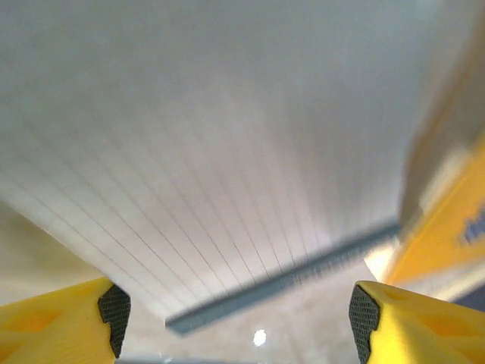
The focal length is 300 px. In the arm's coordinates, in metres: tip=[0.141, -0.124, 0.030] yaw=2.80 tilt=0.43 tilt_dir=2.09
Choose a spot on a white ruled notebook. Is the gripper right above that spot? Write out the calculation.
White ruled notebook: at (228, 174)
Going straight down, the gripper lands at: (224, 252)
Error right in the picture ≈ 0.002 m
Error up in the picture ≈ 0.033 m
Picture right, in the arm's axes = (cos(yaw), sin(yaw)) = (cos(2.80), sin(2.80)) = (-0.942, 0.335)
Picture up, in the arm's axes = (-sin(yaw), cos(yaw)) = (-0.335, -0.942)
Move = error right × picture right + error up × picture up = 0.002 × (-0.942, 0.335) + 0.033 × (-0.335, -0.942) = (-0.013, -0.030) m
Goal = tip + move = (0.141, -0.124) + (-0.013, -0.030) = (0.128, -0.154) m
Length of the move = √((-0.013)² + (-0.030)²) = 0.033 m
Lined up (within 0.02 m)? 0.033 ≥ 0.02, so no
